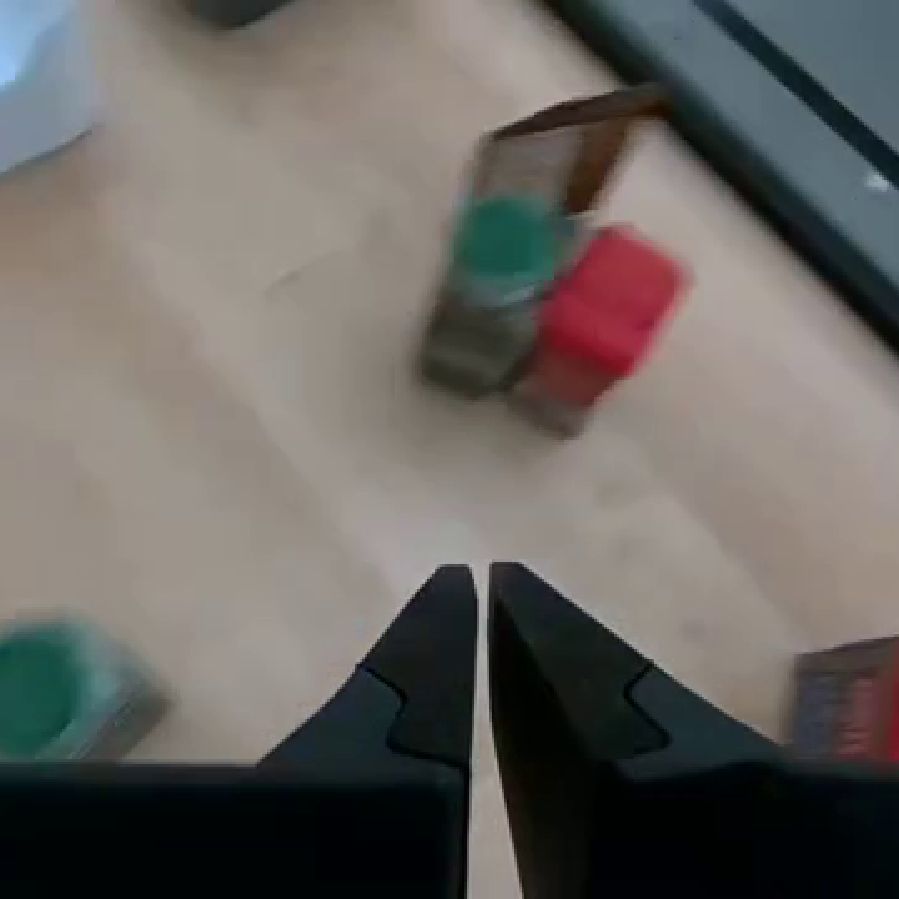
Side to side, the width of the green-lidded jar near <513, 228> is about 38mm.
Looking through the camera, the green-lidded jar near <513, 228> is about 320mm away.
